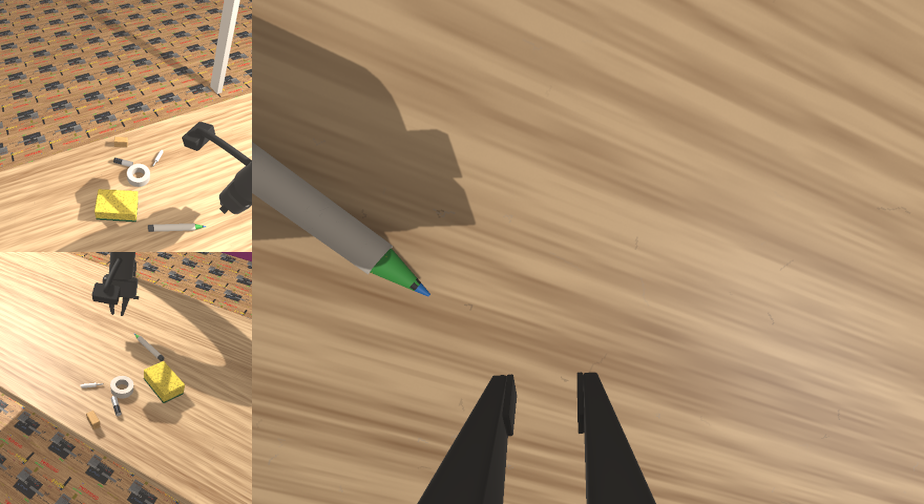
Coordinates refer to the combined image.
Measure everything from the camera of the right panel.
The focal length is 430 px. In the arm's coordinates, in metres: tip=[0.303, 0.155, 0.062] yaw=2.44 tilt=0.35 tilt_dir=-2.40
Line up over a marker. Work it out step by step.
Marker: at (327, 221)
Going straight down, the gripper lands at: (547, 300)
Offset right in the image ~ -0.081 m
Offset up in the image ~ 0.044 m
Image right, in the arm's axes = (cos(yaw), sin(yaw)) = (cos(2.44), sin(2.44)) = (-0.764, 0.645)
Image up, in the arm's axes = (-sin(yaw), cos(yaw)) = (-0.645, -0.764)
Move = offset right * image right + offset up * image up = -0.081 * (-0.764, 0.645) + 0.044 * (-0.645, -0.764) = (0.034, -0.086) m
New position = tip + move = (0.303, 0.155) + (0.034, -0.086) = (0.337, 0.069) m
Distance to move = sqrt(0.034**2 + (-0.086)**2) = 0.092 m
Already lined up (within 0.02 m)? 0.092 >= 0.02, so no
